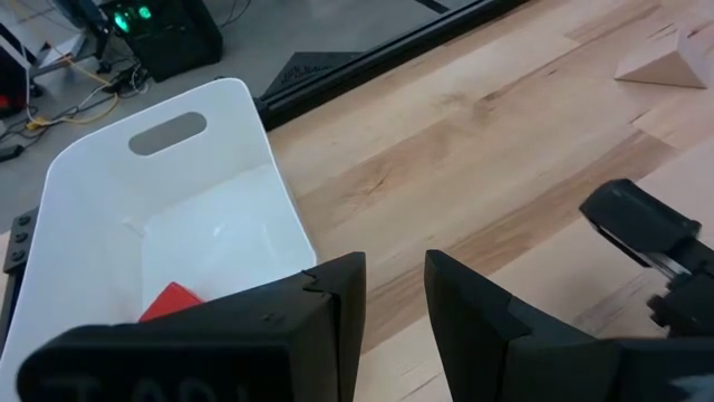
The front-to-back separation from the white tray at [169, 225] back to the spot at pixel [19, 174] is 167.0 cm.
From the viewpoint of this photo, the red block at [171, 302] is 22.0 cm away.
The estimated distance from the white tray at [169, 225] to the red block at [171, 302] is 9.2 cm.
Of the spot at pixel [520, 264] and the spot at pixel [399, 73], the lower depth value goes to the spot at pixel [520, 264].
